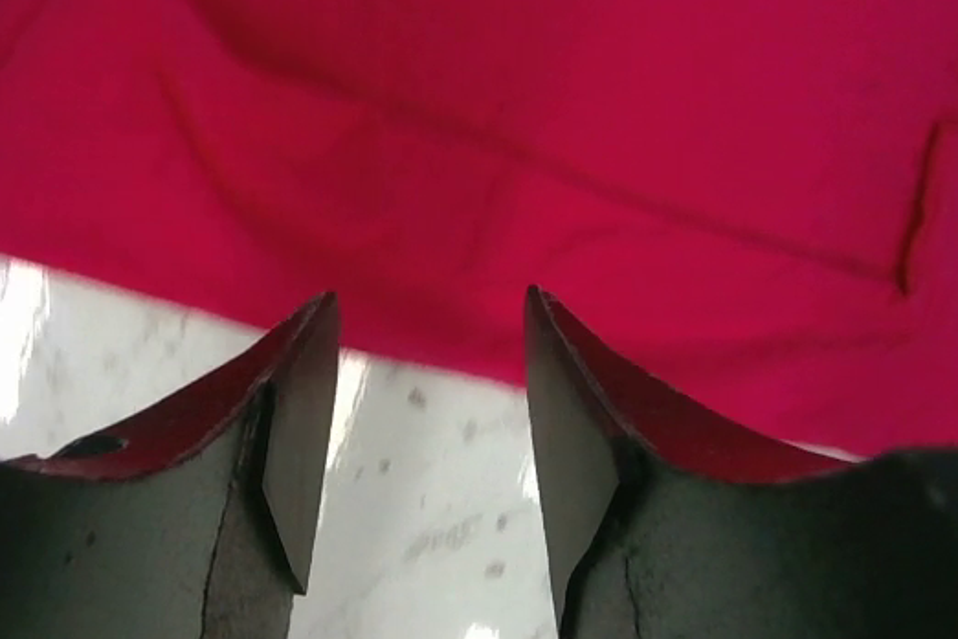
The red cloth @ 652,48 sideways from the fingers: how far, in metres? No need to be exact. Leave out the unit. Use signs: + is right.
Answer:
+0.10
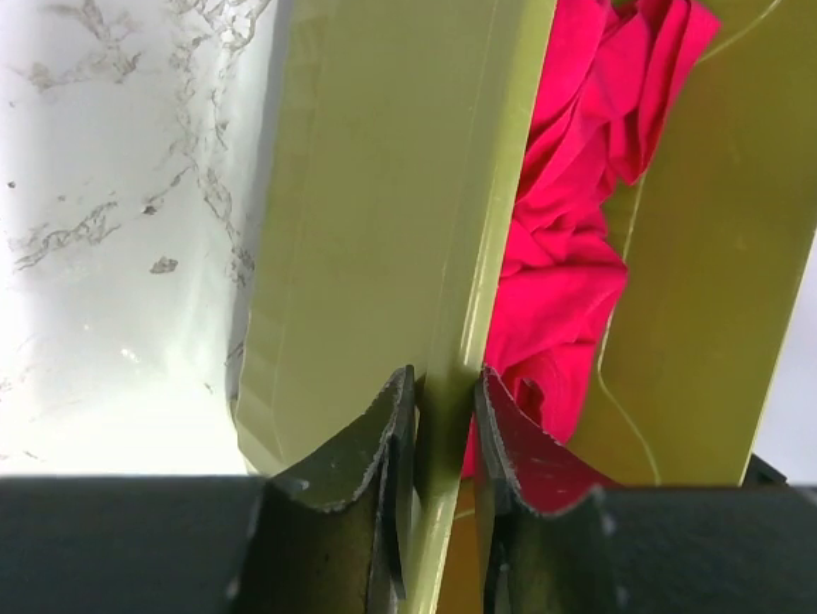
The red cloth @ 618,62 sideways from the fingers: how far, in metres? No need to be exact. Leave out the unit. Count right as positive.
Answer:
+0.10
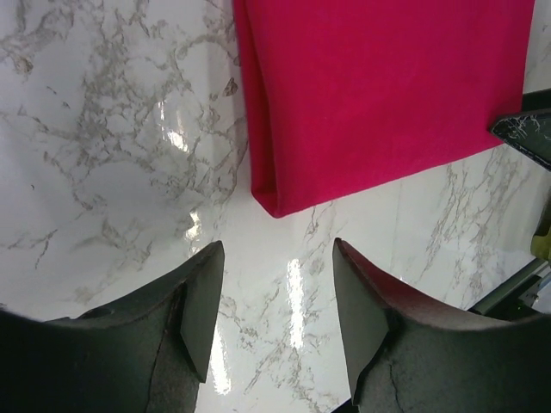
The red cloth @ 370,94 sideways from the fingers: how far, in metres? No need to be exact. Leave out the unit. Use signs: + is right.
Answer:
+0.05
